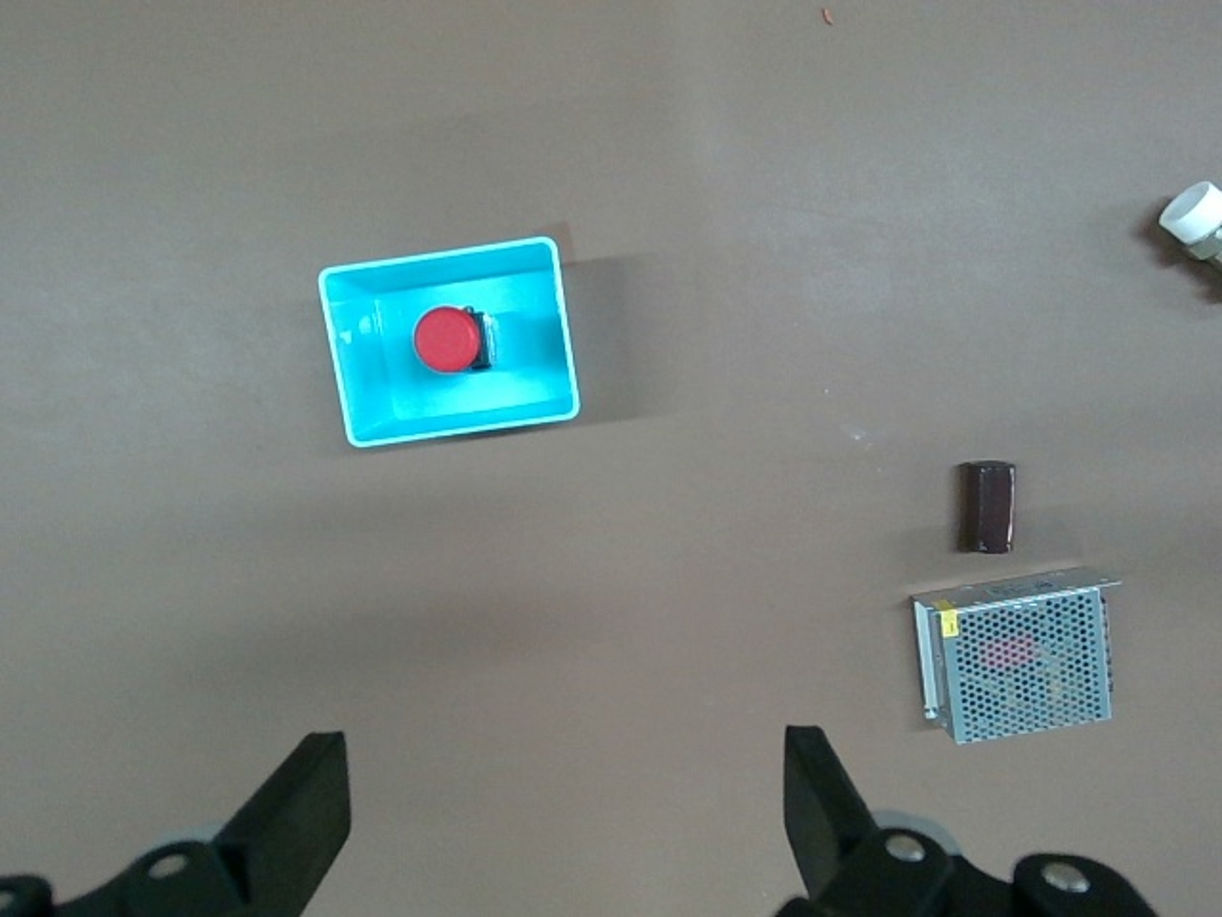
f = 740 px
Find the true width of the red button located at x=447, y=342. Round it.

About 4 centimetres.

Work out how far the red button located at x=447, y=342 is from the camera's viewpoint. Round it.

Maybe 43 centimetres.

